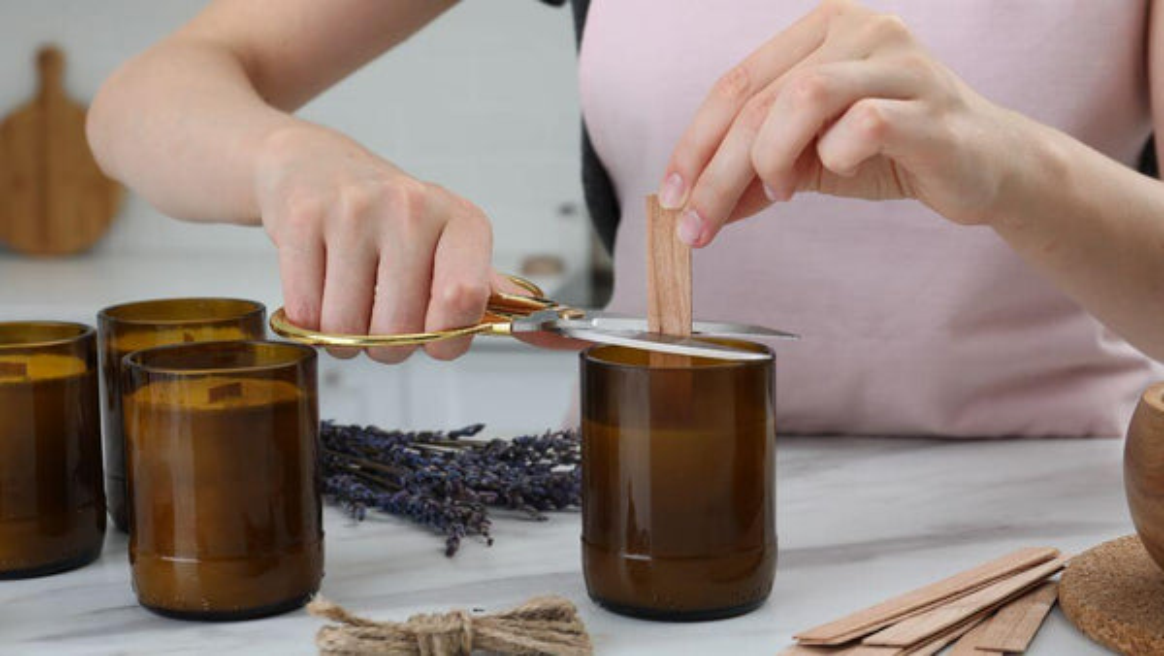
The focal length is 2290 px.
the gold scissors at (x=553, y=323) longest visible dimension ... 0.215 m.
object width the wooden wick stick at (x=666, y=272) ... 0.017 m.
